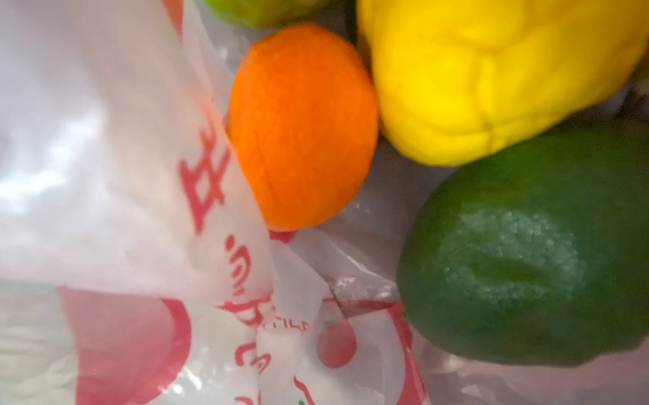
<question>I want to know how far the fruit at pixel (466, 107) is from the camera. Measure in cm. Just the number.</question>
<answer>9.7</answer>
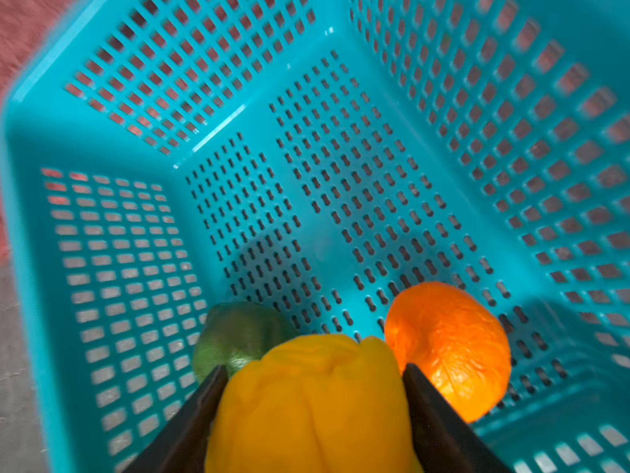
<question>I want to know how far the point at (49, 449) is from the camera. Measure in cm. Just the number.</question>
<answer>11.7</answer>
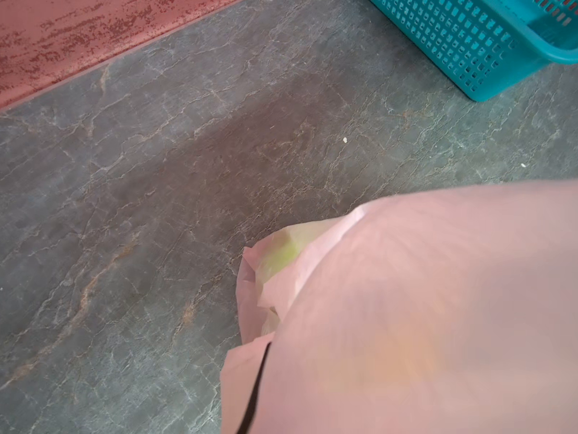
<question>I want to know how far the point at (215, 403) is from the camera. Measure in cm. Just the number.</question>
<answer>23.7</answer>
